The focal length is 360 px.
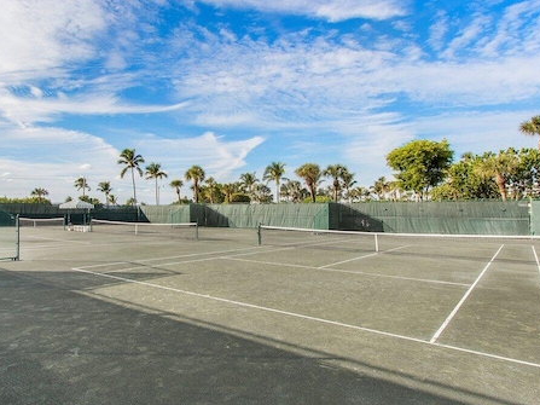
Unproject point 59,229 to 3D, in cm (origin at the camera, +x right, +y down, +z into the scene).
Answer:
(-2139, 275, 3398)

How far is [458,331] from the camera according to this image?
565 centimetres

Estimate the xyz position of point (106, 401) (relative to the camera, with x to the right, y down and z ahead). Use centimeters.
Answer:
(-148, 181, 309)

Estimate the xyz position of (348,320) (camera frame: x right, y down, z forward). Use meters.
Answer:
(1.22, 1.90, 5.91)

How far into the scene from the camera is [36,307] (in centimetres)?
592

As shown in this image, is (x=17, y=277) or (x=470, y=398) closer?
(x=470, y=398)

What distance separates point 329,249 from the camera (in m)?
17.5

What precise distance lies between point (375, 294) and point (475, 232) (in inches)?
1026

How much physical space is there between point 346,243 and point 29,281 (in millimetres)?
16877

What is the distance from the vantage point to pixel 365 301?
729 centimetres

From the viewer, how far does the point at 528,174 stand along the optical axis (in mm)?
49359

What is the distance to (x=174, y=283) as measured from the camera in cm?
838

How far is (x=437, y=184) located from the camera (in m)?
58.3

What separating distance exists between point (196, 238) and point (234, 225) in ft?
54.9

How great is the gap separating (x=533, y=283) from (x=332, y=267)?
16.2ft

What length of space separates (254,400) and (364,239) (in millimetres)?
22552

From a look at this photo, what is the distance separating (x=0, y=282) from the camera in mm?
7995

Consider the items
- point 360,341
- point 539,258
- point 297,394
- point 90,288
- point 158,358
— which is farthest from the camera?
point 539,258

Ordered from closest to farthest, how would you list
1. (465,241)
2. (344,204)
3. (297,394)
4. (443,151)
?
1. (297,394)
2. (465,241)
3. (344,204)
4. (443,151)

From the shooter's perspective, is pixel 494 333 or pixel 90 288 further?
pixel 90 288

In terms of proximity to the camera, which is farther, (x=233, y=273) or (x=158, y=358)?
(x=233, y=273)

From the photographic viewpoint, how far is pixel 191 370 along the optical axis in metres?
3.81

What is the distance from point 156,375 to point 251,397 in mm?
1064
